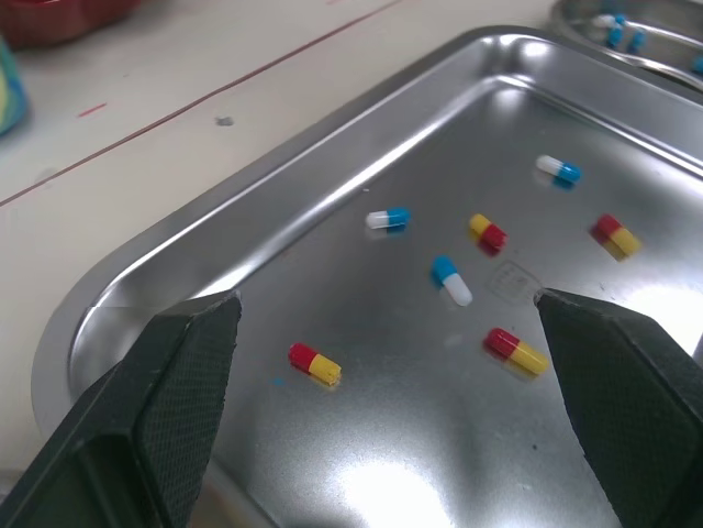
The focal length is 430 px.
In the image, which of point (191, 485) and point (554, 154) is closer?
point (191, 485)

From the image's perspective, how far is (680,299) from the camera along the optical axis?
176 mm

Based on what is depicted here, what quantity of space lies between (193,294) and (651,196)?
0.22 meters

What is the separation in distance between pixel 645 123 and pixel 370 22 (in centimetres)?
18.4

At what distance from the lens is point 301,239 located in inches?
7.36

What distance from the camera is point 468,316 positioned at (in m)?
0.17

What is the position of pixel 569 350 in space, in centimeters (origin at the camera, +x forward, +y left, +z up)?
(8.5, -4.3, -1.7)

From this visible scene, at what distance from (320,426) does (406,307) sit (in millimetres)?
56

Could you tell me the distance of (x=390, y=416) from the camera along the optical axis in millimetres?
145

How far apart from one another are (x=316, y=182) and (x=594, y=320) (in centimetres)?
14.0

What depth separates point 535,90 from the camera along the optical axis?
0.839ft

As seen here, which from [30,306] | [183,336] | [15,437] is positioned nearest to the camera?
[183,336]

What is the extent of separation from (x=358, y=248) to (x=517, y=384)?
0.08m

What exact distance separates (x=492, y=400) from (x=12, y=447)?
154mm

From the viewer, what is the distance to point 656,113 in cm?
22.9

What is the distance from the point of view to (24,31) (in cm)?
23.4

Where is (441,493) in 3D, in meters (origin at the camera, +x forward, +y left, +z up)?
(0.132, -0.027, -0.070)

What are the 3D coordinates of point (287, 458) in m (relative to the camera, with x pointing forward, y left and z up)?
(0.136, 0.021, -0.061)

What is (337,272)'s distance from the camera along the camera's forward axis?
0.585 feet

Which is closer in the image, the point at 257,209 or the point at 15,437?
the point at 15,437

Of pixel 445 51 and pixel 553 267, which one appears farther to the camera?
pixel 445 51

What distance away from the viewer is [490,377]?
0.15m

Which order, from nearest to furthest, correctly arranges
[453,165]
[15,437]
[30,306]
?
[15,437] < [30,306] < [453,165]
